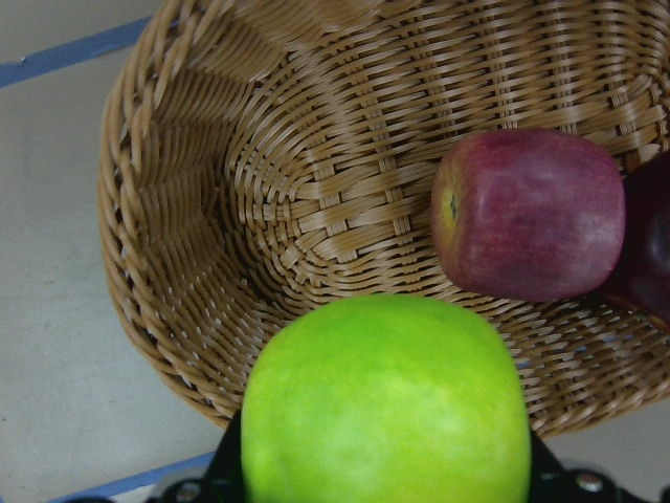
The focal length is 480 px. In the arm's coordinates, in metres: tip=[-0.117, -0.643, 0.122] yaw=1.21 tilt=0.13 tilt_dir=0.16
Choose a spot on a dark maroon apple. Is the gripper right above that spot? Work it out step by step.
Dark maroon apple: at (639, 283)
Going straight down, the gripper lands at: (345, 315)
Error right in the image ~ 0.126 m
Error up in the image ~ 0.031 m
Image right, in the arm's axes = (cos(yaw), sin(yaw)) = (cos(1.21), sin(1.21)) = (0.353, 0.936)
Image up, in the arm's axes = (-sin(yaw), cos(yaw)) = (-0.936, 0.353)
Move = error right * image right + error up * image up = 0.126 * (0.353, 0.936) + 0.031 * (-0.936, 0.353) = (0.015, 0.129) m
Goal = tip + move = (-0.117, -0.643) + (0.015, 0.129) = (-0.102, -0.514) m
Distance to move = sqrt(0.015**2 + 0.129**2) = 0.130 m
Lined up (within 0.02 m)? 0.130 >= 0.02, so no
